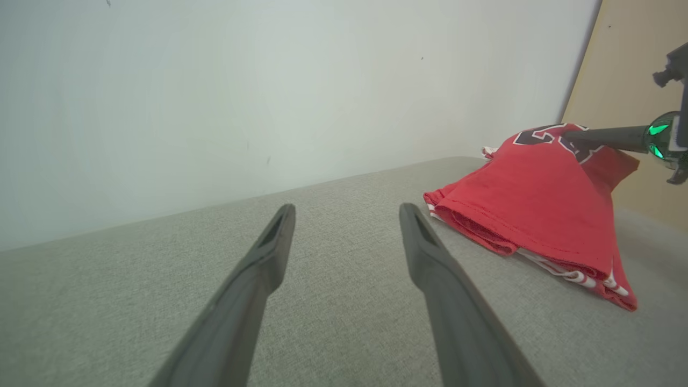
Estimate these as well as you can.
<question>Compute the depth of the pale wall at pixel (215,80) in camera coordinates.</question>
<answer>41.7 centimeters</answer>
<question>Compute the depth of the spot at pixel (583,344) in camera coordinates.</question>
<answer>18.0 centimeters</answer>
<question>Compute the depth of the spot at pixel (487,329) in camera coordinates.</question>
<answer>6.4 centimeters</answer>
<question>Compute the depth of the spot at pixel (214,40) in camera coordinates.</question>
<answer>39.5 centimeters</answer>
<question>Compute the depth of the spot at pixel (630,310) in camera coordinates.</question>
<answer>21.1 centimeters</answer>
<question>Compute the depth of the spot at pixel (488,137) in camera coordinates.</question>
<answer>88.0 centimeters</answer>
